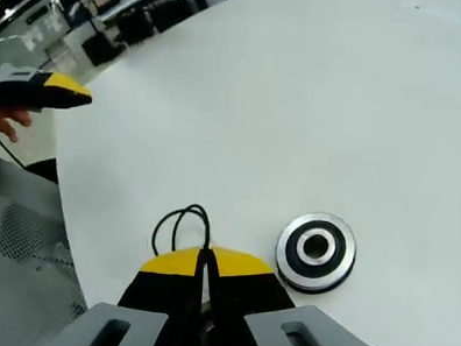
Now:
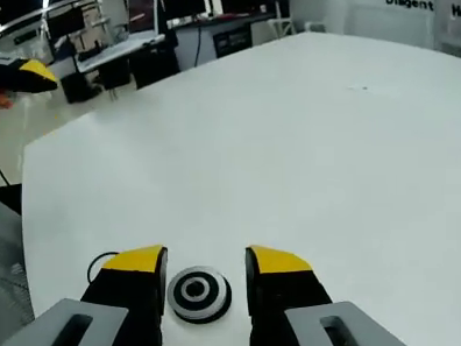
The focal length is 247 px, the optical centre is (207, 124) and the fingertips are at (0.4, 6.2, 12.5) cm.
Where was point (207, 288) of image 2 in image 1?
[332, 244]
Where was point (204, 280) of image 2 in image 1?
[326, 232]
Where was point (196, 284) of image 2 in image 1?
[316, 239]
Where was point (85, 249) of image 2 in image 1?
[139, 214]
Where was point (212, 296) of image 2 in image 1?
[339, 256]
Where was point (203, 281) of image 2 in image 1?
[325, 234]
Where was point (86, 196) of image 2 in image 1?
[129, 150]
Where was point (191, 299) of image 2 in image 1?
[310, 262]
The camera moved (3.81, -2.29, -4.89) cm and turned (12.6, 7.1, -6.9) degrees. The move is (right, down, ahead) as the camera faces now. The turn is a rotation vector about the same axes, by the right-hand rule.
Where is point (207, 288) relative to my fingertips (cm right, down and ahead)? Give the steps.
In image 1: (332, 244)
Lens distortion: too large to triangulate
Depth by eye ≈ 13.8 cm
Right of the camera ≈ 0.1 cm
Down from the camera ≈ 10.9 cm
From the fingertips = (right, down, depth) − fingertips = (0.1, 10.9, 13.8) − (0.4, 6.2, 12.5) = (-0.3, 4.7, 1.3) cm
Between the fingers? no
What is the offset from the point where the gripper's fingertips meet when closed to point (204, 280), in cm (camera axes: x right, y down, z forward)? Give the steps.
In image 1: (326, 232)
Lens distortion: too large to triangulate
Depth by eye ≈ 14.4 cm
Right of the camera ≈ -0.2 cm
Down from the camera ≈ 10.6 cm
From the fingertips = (right, down, depth) − fingertips = (-0.2, 10.6, 14.4) − (0.4, 6.2, 12.5) = (-0.6, 4.4, 1.9) cm
Between the fingers? no
